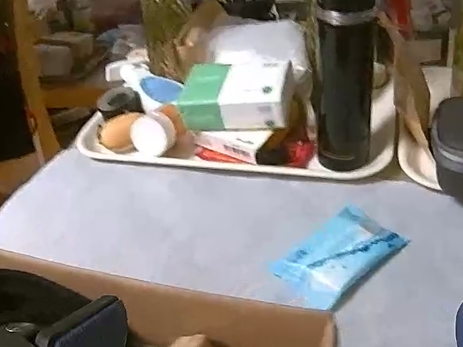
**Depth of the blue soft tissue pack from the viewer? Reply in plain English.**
In camera coordinates, the blue soft tissue pack has a depth of 0.492 m.

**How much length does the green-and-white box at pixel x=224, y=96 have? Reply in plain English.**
Physically, the green-and-white box at pixel x=224, y=96 is about 0.139 m in length.

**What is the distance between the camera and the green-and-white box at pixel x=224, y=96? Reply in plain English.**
Along the camera's viewing axis, the green-and-white box at pixel x=224, y=96 is 0.593 m out.

